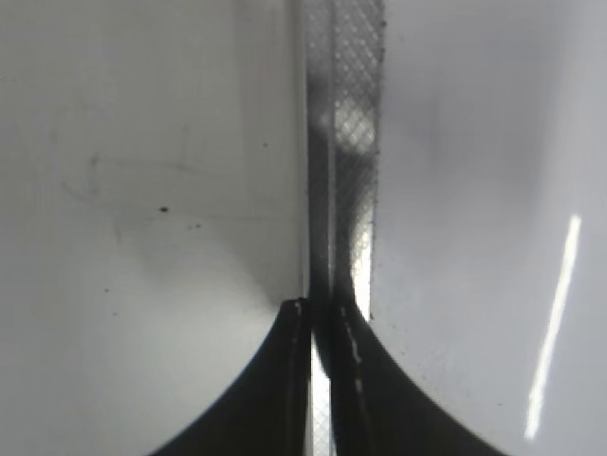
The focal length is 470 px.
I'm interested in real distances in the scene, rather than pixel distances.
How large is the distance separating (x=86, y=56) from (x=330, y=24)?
5.0cm

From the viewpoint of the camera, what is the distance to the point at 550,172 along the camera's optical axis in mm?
115

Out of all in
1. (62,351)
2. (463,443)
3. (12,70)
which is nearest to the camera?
(463,443)

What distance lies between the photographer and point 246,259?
4.62 inches

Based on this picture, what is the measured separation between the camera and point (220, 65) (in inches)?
3.88

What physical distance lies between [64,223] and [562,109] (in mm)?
119

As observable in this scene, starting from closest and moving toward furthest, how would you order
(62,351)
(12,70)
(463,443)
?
1. (463,443)
2. (12,70)
3. (62,351)

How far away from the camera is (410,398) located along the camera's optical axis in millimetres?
76

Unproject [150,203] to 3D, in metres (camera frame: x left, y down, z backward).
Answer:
(0.036, -0.002, -0.110)

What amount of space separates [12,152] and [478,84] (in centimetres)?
10.3

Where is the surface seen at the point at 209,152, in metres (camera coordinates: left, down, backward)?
(0.021, -0.014, -0.106)

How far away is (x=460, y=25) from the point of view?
0.321 ft

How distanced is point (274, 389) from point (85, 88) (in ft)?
0.235

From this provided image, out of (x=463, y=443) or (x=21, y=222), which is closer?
(x=463, y=443)

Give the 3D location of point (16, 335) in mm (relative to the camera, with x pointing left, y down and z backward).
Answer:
(72, 31, -118)

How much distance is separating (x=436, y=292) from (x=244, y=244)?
0.052 meters

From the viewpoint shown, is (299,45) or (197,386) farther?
(197,386)

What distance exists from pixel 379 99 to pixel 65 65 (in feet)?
0.216

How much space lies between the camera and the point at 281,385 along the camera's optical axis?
3.14 inches

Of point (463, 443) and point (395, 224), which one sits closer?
point (463, 443)

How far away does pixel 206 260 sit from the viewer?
0.117 meters

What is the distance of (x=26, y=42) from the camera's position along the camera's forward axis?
0.309 feet

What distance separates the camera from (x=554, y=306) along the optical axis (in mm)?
131
